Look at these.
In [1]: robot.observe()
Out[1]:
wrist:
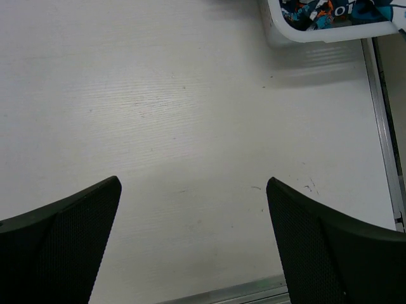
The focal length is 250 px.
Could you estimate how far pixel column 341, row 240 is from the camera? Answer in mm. 71 mm
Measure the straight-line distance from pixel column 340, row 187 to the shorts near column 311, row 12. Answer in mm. 269 mm
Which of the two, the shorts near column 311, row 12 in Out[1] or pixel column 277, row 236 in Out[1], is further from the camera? the shorts near column 311, row 12 in Out[1]
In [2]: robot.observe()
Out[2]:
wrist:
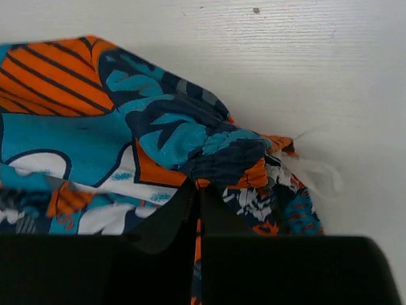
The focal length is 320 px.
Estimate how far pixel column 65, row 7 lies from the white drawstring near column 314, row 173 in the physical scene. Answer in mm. 326 mm
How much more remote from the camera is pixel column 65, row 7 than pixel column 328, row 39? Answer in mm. 68 mm
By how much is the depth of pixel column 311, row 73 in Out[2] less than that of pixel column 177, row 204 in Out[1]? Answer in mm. 79 mm
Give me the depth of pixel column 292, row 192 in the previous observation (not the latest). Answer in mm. 118 mm
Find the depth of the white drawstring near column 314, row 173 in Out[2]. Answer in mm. 311 mm
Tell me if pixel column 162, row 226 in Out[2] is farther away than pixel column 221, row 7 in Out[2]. nope
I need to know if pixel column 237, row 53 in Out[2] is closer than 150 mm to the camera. nope
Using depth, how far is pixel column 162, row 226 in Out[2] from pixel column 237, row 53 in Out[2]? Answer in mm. 257 mm
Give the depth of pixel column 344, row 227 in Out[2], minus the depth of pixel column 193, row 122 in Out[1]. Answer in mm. -67 mm
